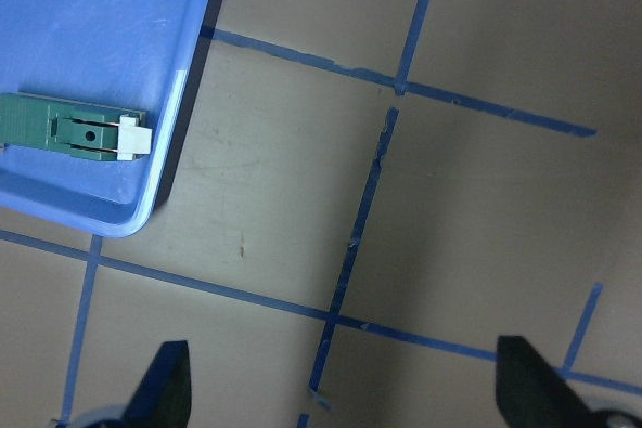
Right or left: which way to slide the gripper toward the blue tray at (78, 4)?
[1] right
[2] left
2

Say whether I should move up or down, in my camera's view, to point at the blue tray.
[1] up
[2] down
1

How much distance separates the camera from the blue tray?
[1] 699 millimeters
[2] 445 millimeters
2

